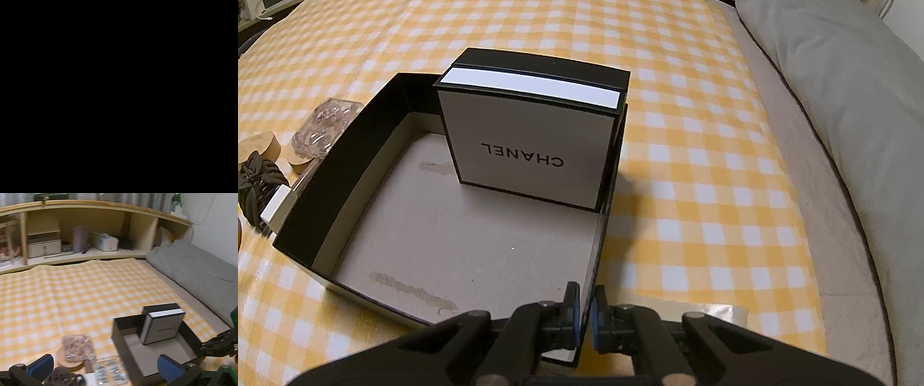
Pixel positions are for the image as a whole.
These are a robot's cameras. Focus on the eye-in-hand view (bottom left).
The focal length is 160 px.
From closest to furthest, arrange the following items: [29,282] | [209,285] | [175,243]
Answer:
[29,282] → [209,285] → [175,243]

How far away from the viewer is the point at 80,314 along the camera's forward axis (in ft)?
1.545

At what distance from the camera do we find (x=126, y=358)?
324mm

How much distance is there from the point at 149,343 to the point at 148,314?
97 millimetres

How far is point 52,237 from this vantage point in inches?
30.09

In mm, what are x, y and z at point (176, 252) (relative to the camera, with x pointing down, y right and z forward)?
(-218, 328, 843)

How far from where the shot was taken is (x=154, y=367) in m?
0.348

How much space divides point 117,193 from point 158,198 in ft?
1.241

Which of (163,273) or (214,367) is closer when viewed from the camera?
(214,367)

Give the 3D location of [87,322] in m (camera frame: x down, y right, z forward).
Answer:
(0.097, -0.092, 0.449)

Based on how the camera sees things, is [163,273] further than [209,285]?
Yes

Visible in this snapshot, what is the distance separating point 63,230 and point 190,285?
75.2 centimetres

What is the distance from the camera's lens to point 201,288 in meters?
0.661

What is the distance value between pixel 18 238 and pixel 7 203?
0.305 metres

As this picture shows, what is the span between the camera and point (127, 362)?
322mm

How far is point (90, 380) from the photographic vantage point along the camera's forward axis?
0.270 m

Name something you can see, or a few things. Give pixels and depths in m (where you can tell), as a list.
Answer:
- clear pill pack (110, 372)
- white charger (92, 382): 0.268 m
- wooden disc (67, 363): 0.307 m
- dark hair clip (63, 382): 0.236 m
- large black box (148, 378): 0.258 m
- clear case (77, 346)

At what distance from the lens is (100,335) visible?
1.375 ft
